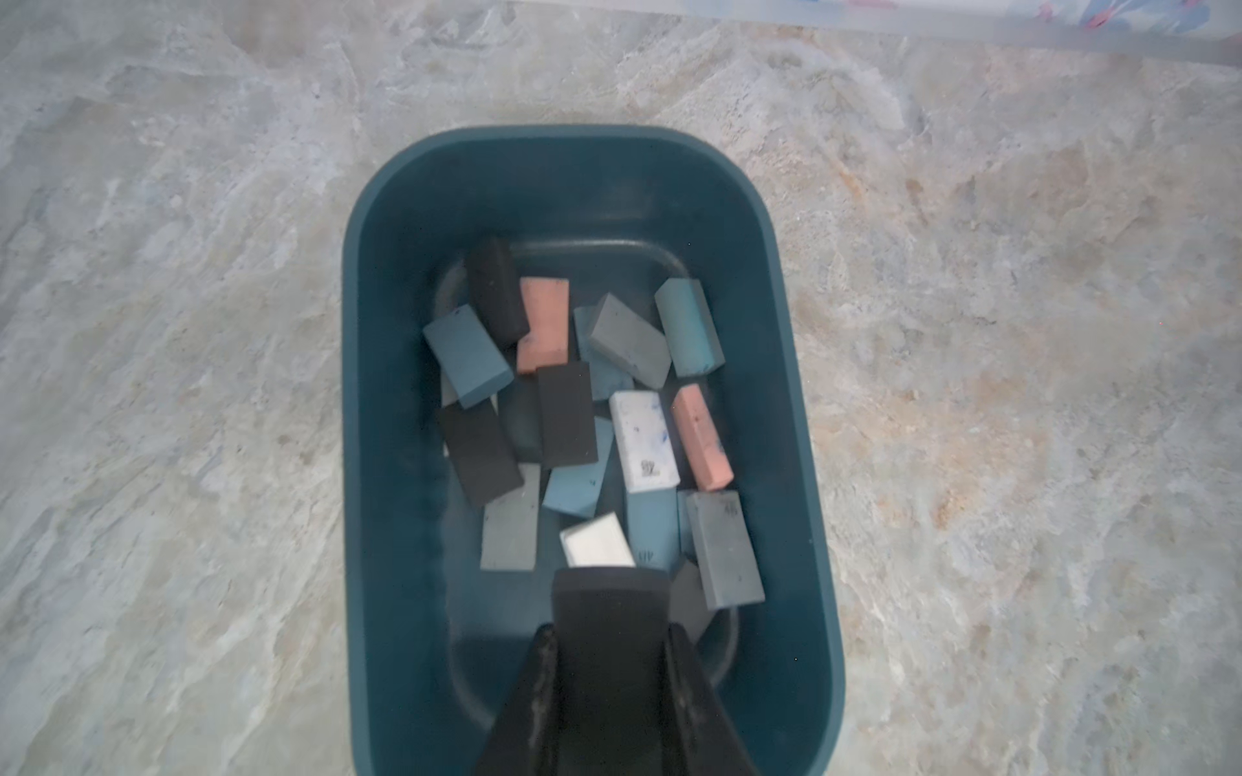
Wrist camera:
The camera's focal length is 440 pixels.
Moving your eyes upward from the bottom of the picture, which do you hit first: the black eraser at (493, 284) or the white eraser at (649, 464)?

The white eraser.

Rejecting the object shown lower in the frame, which of the black eraser at (493, 284) or the white eraser at (649, 464) would be chosen?

The black eraser.

